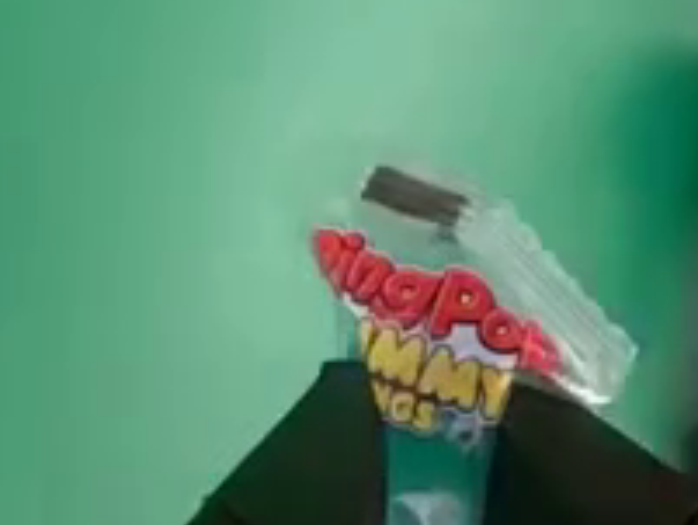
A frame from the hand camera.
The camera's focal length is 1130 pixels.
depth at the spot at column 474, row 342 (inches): 4.0
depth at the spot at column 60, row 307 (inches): 6.6
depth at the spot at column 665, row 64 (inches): 11.5
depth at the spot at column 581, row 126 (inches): 10.5
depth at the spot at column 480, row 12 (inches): 9.2
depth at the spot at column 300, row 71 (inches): 7.8
